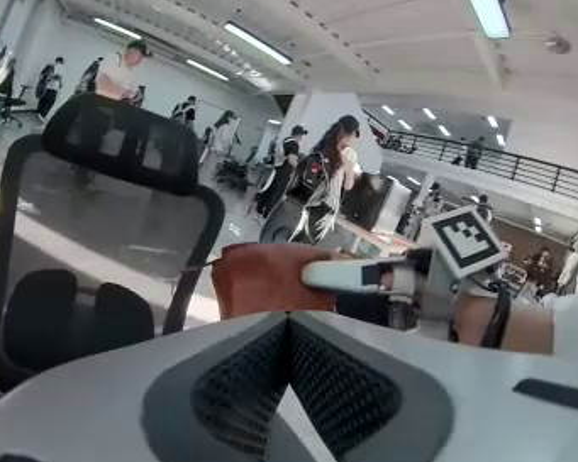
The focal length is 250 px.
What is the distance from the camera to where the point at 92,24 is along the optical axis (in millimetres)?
3578

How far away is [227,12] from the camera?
305.5 cm

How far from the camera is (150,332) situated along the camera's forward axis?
0.519m

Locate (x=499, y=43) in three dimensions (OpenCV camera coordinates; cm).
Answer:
(210.6, -175.2, 166.5)

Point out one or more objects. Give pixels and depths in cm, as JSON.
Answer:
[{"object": "cloth", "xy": [265, 278], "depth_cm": 26.1}]

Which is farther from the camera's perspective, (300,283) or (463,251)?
(300,283)

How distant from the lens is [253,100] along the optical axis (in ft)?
16.593

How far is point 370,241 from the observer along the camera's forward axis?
85.53 inches

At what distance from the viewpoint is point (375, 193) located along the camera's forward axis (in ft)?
7.523

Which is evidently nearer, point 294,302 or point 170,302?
point 294,302

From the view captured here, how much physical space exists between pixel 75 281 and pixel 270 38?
4.581 m

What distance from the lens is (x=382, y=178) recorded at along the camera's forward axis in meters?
2.264

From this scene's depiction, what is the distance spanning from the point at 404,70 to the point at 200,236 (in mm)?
3900

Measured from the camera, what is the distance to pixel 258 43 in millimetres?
3181

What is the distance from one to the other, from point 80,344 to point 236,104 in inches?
222.66

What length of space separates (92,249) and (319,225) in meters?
1.717

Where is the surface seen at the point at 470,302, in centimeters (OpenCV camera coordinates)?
(16.3, 6.9, 20.5)

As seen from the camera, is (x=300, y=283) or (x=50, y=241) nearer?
(x=300, y=283)
